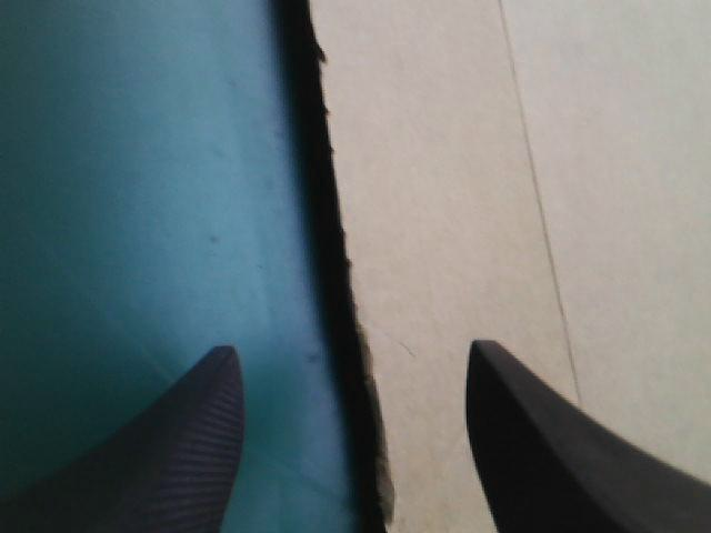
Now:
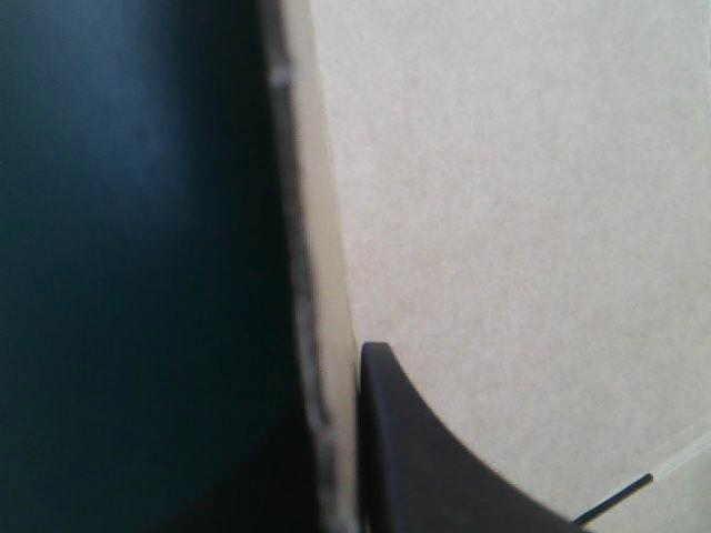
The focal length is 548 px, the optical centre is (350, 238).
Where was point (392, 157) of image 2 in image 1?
[589, 128]
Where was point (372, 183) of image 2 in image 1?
[573, 141]
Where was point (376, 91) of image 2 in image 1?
[584, 79]
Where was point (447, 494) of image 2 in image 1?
on the gripper
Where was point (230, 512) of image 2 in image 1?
on the gripper
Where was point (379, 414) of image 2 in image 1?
on the gripper
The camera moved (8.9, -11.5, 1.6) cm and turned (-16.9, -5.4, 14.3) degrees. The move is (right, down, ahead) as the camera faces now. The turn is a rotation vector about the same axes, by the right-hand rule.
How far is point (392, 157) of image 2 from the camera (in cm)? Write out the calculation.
In image 1: (589, 128)
Lens distortion: small
With the camera's turn undone = (589, 128) rotated by (16.9, 5.4, -14.3) degrees = (627, -143)
Shift in y = -143 − 157 = -300 px
Pixels from centre = -143 − 238 = -381 px
Depth = (focal length × move down − pixels from centre × move ahead) ÷ shift = (548 × (-11.5) − (-381) × 1.6) ÷ (-300) = (-6302 − (-609.6)) ÷ (-300) = -5692.4 ÷ (-300) = 19.0 cm
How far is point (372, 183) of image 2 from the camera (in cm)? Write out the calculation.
In image 1: (573, 141)
Lens distortion: small
With the camera's turn undone = (573, 141) rotated by (16.9, 5.4, -14.3) degrees = (609, -120)
Shift in y = -120 − 183 = -303 px
Pixels from centre = -120 − 238 = -358 px
Depth = (focal length × move down − pixels from centre × move ahead) ÷ shift = (548 × (-11.5) − (-358) × 1.6) ÷ (-303) = (-6302 − (-572.8)) ÷ (-303) = -5729.2 ÷ (-303) = 18.9 cm
